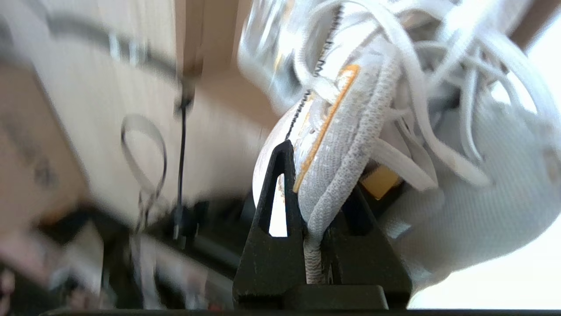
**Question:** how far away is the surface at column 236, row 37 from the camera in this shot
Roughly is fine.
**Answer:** The camera is 43 centimetres from the surface at column 236, row 37.

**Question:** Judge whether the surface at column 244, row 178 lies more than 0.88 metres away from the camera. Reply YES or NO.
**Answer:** NO

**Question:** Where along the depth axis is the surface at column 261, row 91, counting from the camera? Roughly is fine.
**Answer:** I'd say 42 centimetres.

